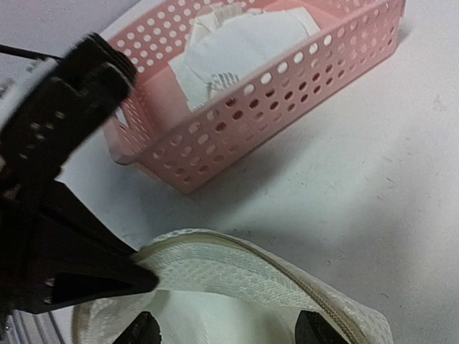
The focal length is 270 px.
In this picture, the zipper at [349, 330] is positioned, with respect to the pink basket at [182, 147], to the right.
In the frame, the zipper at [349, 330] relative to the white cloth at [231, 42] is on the right.
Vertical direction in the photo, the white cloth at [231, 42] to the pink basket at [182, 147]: down.
